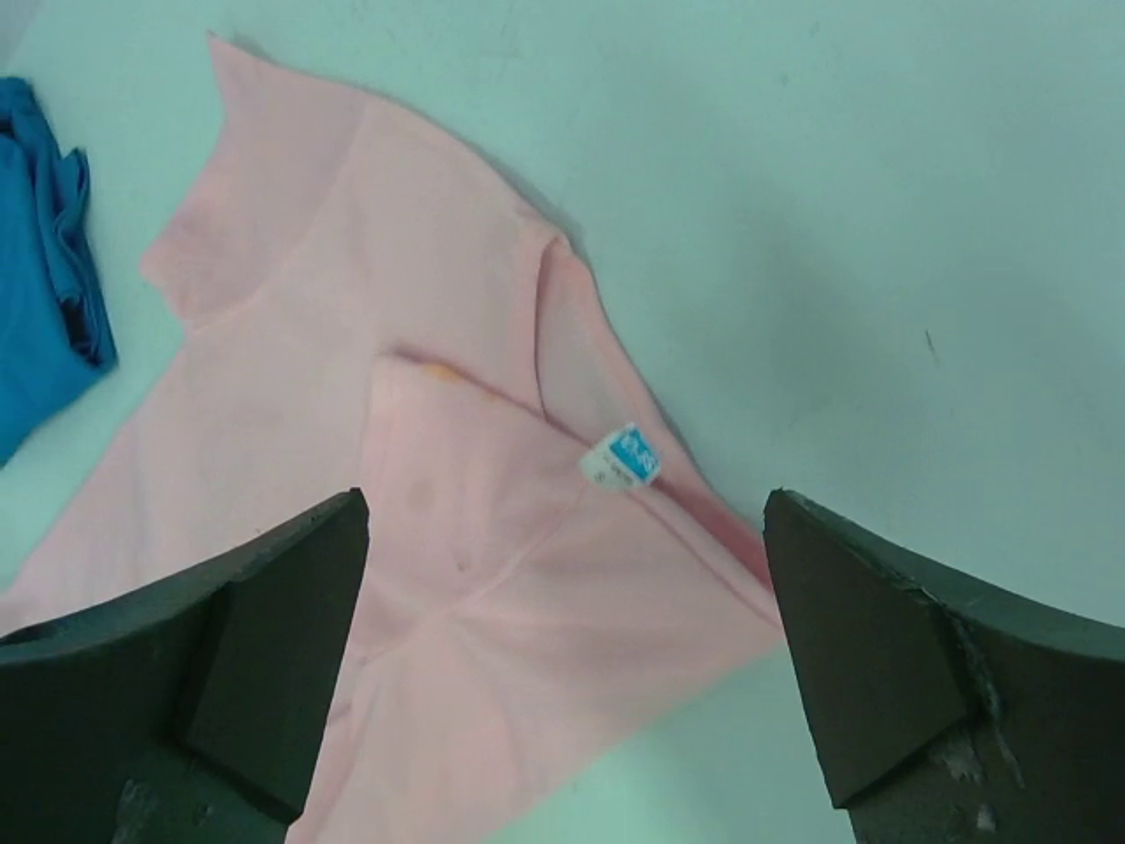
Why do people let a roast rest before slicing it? Resting lets the juices settle back into the meat so less runs out when it's cut.
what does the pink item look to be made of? Soft woven or knit fabric
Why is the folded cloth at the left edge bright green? It's blue, not green.
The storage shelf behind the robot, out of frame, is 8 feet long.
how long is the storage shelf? The storage shelf is 8 feet long.
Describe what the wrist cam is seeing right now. A pink garment lies partly folded on a pale blue-green surface, with a small white and blue tag near the middle of the view. A folded blue cloth sits at the left edge. Two dark gripper fingers come in from the lower left and lower right.
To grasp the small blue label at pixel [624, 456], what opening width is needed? 2.9 centimeters
